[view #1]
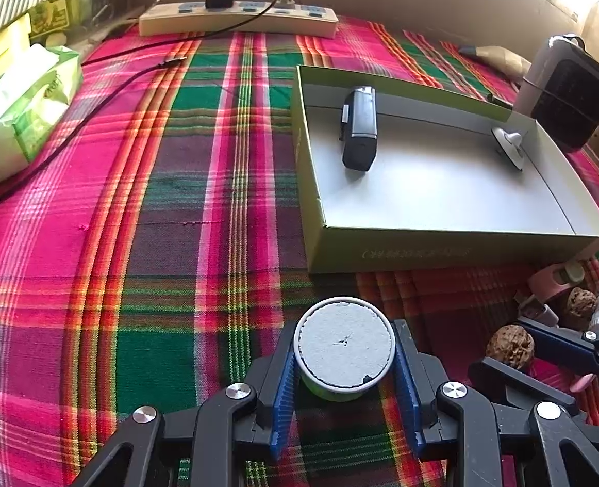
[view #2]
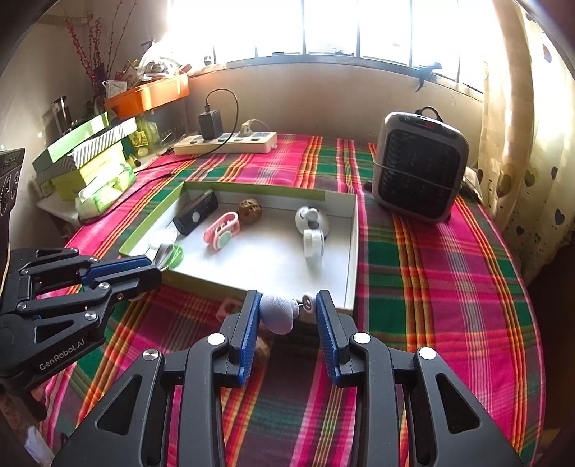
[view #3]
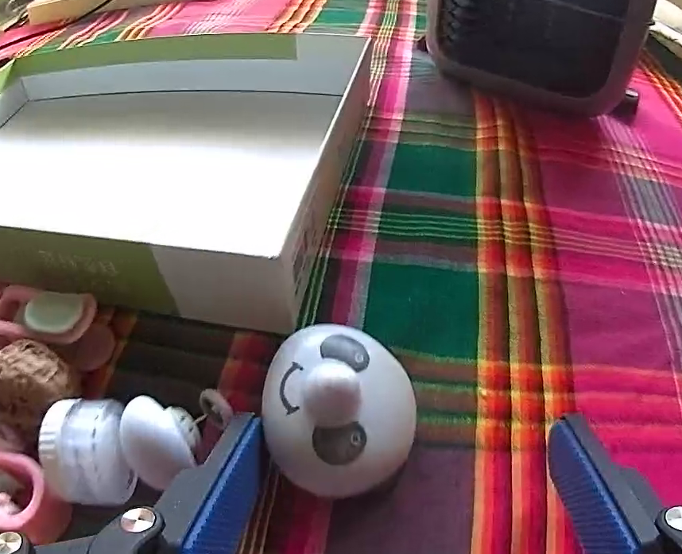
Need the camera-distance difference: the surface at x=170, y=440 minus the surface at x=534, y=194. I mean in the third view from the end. I'd say -15 centimeters.
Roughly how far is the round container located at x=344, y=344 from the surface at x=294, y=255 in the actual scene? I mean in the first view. ~6 centimeters
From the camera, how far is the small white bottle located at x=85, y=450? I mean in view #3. The small white bottle located at x=85, y=450 sits about 10 centimeters away.
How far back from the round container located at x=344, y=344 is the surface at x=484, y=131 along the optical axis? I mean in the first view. Roughly 15 centimeters farther from the camera.
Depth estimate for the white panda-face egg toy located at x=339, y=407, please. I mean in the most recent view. It's roughly 11 centimeters from the lens.
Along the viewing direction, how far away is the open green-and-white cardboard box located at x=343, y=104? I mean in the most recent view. About 17 centimeters.
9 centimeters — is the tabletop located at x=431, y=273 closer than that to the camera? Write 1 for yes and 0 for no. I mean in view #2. 0
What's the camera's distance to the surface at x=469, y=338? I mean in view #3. Depth: 14 centimeters.
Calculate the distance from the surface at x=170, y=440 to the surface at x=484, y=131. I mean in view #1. I'd say 31 centimeters.
